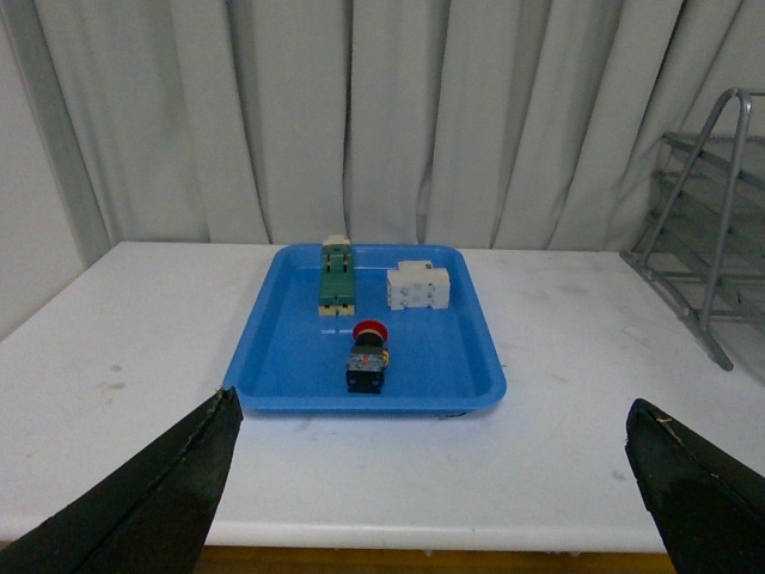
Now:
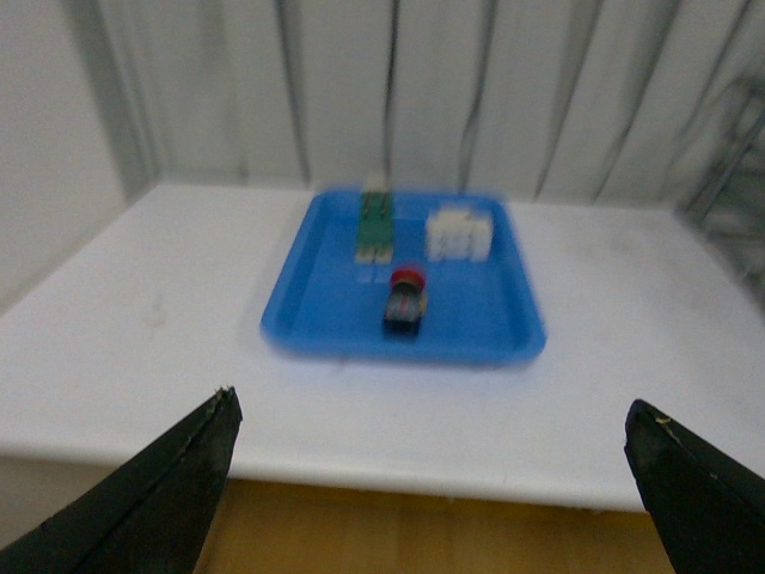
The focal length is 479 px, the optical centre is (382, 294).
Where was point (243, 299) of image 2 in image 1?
[205, 357]
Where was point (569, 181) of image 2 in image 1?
[521, 228]
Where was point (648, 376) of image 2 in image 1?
[608, 413]
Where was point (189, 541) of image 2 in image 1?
on the gripper
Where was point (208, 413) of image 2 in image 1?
on the gripper
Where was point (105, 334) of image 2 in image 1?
[59, 401]
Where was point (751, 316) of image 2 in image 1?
[697, 349]
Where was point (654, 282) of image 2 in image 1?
[607, 321]
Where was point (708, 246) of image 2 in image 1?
[653, 285]
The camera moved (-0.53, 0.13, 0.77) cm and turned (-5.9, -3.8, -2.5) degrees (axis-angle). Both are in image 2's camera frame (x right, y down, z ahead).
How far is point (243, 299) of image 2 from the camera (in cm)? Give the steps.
In image 1: (205, 357)
Lens distortion: small
Without the rotation = (205, 357) rotated by (5.9, 3.8, 2.5) degrees = (240, 300)
Shift in x = 240 - 243 = -3 px, too small to triangulate
Depth: about 51.4 cm
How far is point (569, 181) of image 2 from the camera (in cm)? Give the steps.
In image 1: (521, 228)
Lens distortion: small
Without the rotation = (521, 228) rotated by (5.9, 3.8, 2.5) degrees = (563, 182)
Shift in x = 563 - 569 = -6 px, too small to triangulate
Depth: about 68.2 cm
